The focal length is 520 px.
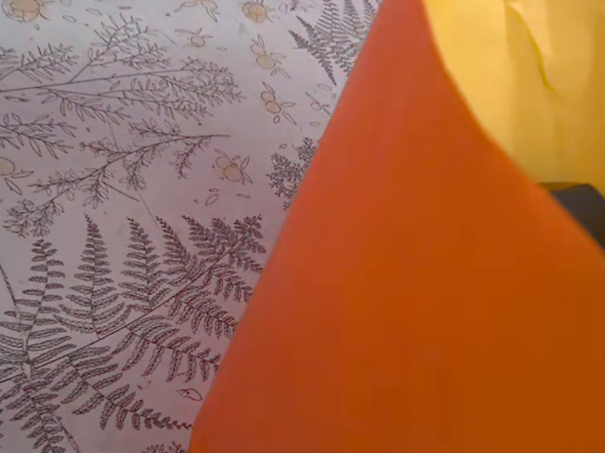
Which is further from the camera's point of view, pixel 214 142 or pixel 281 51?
pixel 281 51

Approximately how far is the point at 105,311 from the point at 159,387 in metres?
0.037

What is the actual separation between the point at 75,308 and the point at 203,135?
4.38 inches

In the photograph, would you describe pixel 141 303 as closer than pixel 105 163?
Yes

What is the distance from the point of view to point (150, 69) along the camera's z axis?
0.986 feet

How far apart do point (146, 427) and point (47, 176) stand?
0.374 feet

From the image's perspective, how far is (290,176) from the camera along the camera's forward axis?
0.297 m

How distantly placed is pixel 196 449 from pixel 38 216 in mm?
116

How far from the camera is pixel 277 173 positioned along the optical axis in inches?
11.59

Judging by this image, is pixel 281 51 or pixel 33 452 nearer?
pixel 33 452

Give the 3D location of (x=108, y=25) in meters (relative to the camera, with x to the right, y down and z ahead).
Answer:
(-0.104, -0.101, 0.308)

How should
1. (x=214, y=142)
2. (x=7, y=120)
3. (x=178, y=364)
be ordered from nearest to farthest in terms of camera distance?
(x=178, y=364), (x=7, y=120), (x=214, y=142)

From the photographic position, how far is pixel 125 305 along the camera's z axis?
0.225 metres

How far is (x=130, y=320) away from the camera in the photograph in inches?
8.76

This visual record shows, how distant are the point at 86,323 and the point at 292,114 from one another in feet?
0.552

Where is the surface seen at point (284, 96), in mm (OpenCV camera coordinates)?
(-9, -73, 331)

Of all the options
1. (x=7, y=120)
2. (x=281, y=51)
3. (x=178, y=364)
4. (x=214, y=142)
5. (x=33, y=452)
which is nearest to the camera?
(x=33, y=452)

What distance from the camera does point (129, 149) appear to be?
26.8 centimetres

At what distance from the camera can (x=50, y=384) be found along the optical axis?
0.199 metres

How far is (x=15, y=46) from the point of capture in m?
0.277

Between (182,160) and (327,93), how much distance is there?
116 mm

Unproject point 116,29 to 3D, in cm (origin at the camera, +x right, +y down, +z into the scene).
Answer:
(-10.0, -9.8, 30.8)

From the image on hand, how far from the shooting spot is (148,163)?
0.268 m
